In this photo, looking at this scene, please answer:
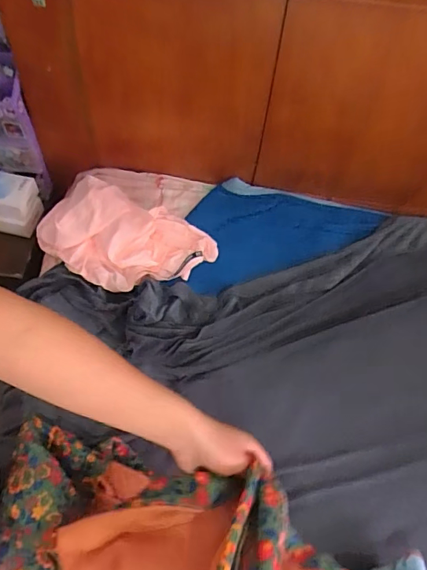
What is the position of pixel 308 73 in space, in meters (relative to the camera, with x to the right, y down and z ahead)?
(0.157, -0.348, 0.797)

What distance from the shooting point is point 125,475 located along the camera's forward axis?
659mm

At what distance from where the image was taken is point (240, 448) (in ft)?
1.465

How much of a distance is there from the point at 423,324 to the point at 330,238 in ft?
0.811

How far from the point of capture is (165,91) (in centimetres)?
85.2

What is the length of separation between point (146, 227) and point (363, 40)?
18.37 inches

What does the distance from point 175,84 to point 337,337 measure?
1.784ft

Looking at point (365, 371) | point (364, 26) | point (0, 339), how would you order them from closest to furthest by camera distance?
point (0, 339) → point (364, 26) → point (365, 371)

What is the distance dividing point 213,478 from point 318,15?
64.9 cm

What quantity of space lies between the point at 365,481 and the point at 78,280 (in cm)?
61.2

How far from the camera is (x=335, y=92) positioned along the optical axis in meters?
0.816

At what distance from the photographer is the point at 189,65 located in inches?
32.04

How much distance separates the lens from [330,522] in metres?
0.684

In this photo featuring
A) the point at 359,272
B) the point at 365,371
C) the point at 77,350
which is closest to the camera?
the point at 77,350

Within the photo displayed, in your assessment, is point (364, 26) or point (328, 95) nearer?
point (364, 26)

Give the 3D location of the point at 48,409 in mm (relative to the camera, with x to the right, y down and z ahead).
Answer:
(-276, 212, 721)

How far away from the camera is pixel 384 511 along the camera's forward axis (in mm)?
700

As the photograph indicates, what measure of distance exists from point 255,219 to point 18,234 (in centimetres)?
50.9

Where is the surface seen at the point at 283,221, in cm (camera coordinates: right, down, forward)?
(14.2, -12.5, 95.8)

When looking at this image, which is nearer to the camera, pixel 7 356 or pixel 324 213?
pixel 7 356

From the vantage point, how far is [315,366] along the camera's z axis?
0.788 m

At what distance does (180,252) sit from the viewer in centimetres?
87.2

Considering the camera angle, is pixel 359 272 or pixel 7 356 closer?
pixel 7 356
